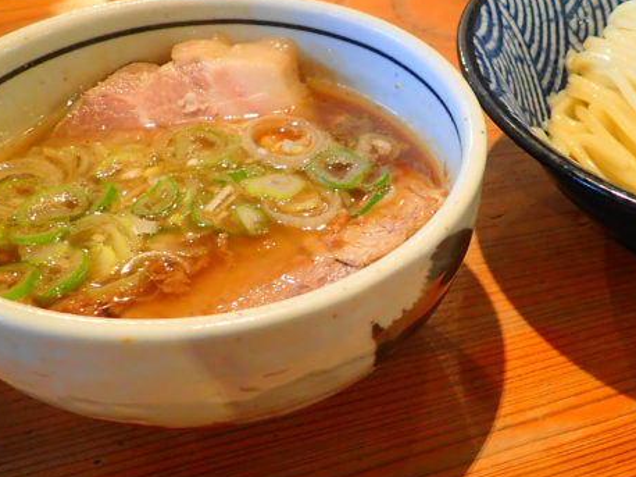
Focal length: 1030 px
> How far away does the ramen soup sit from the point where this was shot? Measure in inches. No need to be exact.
12in
